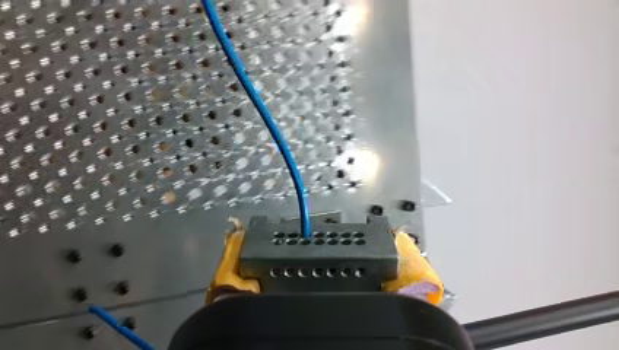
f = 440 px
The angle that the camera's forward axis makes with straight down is 13 deg.
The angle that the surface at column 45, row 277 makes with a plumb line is 85 deg.
